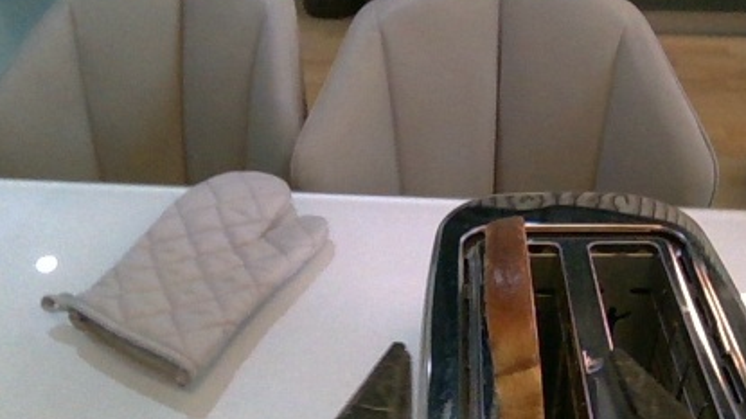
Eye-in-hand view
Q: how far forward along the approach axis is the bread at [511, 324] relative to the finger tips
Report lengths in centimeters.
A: 15.0 cm.
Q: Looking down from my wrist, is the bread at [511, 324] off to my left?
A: Nope.
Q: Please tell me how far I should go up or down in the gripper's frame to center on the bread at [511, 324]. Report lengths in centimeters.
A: Down: 11.3 cm.
